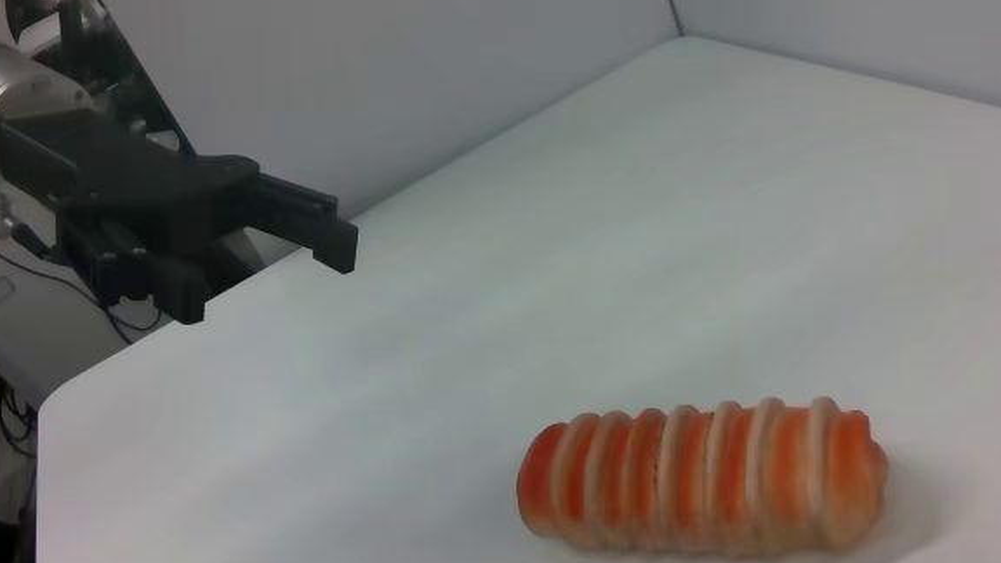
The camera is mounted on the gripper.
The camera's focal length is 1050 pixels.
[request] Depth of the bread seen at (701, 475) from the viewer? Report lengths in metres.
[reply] 0.394m.
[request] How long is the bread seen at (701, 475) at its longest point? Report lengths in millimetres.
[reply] 145mm.
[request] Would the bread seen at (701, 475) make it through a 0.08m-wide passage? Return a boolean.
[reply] True
